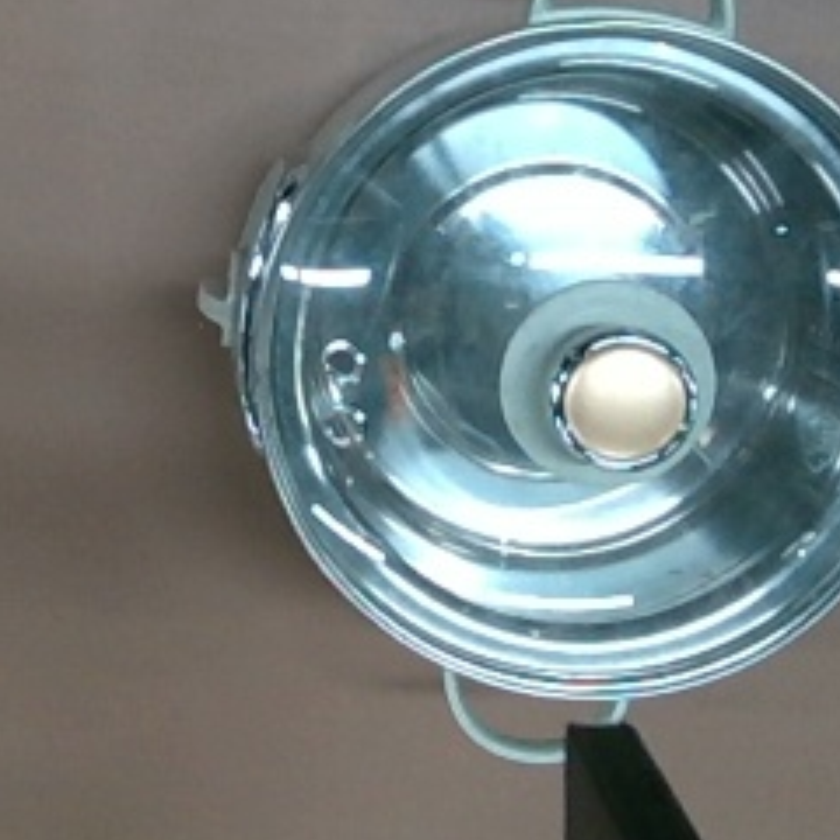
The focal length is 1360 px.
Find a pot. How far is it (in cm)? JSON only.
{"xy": [603, 393], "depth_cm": 42.1}
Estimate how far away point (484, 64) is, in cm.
46.7
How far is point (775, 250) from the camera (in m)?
0.525
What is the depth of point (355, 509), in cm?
50.1
